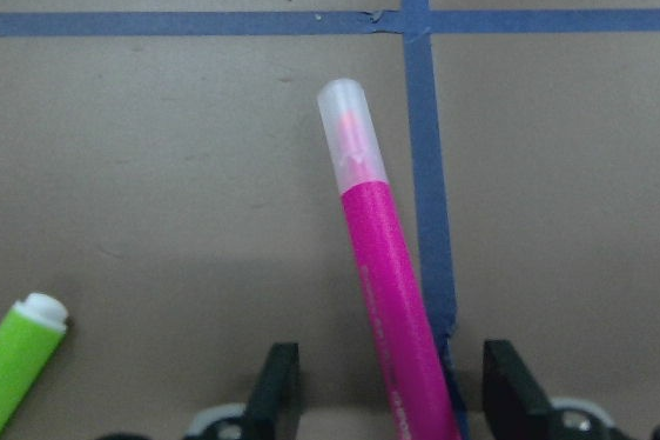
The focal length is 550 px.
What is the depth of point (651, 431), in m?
0.15
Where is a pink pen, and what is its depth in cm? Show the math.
Position in the image: (409, 360)
Opposite edges: (361, 279), (411, 265)
Size in pixels = sqrt((411 - 361)^2 + (279 - 265)^2) = 52 px
True size: about 1.5 cm
Depth = focal length * true size / size in pixels = 550 * 1.5 / 52 = 15.9 cm
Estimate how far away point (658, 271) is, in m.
0.17
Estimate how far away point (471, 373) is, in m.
0.16
